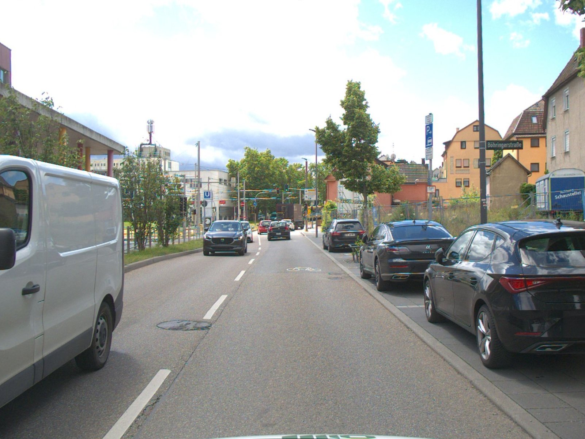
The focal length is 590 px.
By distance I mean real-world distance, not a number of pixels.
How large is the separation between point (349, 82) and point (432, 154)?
560 cm

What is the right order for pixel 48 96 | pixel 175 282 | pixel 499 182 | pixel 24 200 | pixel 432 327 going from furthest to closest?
1. pixel 499 182
2. pixel 175 282
3. pixel 48 96
4. pixel 432 327
5. pixel 24 200

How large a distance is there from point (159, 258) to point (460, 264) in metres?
14.1

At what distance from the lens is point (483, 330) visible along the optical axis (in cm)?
633

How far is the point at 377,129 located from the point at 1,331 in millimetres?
18149

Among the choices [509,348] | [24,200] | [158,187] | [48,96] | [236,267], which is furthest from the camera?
[158,187]

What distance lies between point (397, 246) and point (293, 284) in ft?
10.5

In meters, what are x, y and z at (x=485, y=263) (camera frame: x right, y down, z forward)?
(2.13, 0.47, 6.50)

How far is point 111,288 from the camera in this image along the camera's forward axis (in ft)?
20.2

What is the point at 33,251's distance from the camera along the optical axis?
3.76 m

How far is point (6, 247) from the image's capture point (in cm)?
363

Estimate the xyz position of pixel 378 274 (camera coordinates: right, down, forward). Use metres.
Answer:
(1.88, 1.16, 12.88)

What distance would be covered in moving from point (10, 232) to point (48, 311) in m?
0.73

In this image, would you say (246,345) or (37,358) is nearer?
(37,358)

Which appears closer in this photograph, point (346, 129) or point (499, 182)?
point (346, 129)

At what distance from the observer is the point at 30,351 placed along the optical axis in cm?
416

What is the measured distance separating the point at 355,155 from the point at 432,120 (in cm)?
508

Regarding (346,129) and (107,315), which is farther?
(346,129)

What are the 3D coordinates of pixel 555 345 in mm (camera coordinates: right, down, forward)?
(2396, 1092, 5369)

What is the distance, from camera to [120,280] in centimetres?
639

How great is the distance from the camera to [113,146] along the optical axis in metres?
28.3

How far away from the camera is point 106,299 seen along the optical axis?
19.4 feet

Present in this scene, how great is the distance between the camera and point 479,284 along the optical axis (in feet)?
21.6
